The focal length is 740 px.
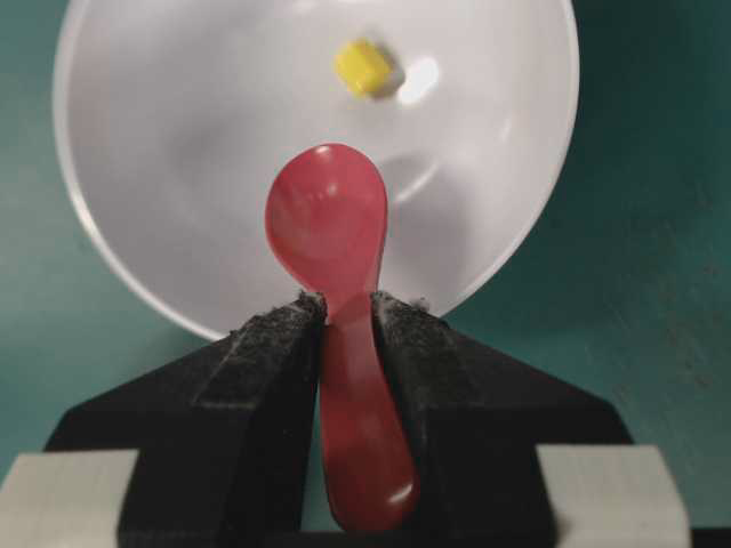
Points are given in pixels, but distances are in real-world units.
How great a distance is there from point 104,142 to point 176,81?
0.117 ft

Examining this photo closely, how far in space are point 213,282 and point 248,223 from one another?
0.031 m

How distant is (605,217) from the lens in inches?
9.96

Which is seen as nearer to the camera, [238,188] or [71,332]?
[238,188]

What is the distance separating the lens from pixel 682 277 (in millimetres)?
248

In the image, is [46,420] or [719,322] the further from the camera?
[46,420]

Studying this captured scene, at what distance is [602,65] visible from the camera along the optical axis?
0.829 ft

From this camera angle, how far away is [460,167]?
0.242m

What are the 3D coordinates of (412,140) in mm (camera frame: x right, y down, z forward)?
(18, -50, 256)

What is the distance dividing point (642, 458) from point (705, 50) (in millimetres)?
211

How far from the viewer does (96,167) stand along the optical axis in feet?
0.746

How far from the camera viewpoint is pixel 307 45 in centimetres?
26.3

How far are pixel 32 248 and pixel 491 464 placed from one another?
0.267 m

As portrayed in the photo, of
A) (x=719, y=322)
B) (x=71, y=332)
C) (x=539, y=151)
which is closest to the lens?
(x=539, y=151)

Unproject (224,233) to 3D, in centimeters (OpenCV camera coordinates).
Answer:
(-4.6, -1.7, 25.1)

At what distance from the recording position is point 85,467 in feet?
0.252

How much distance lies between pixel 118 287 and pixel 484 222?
0.153 m

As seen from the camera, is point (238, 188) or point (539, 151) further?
point (238, 188)

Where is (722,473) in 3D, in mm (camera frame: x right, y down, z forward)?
(120, 63, 246)

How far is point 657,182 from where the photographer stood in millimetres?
249

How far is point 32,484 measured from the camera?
0.075 metres

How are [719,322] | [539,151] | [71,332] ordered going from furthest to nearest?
[71,332], [719,322], [539,151]

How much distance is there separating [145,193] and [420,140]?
0.093 metres
